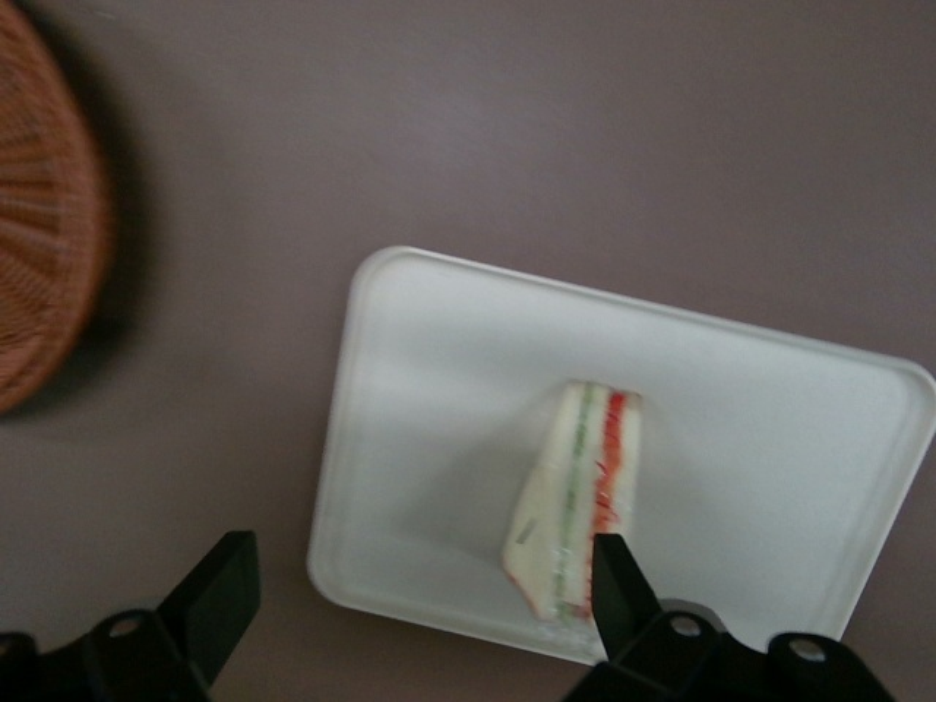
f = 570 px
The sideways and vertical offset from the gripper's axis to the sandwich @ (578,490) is 8.0 centimeters to the right and 6.1 centimeters down.
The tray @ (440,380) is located 21.9 centimeters from the end effector's fingertips.
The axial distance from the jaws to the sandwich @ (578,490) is 18.3 centimeters.
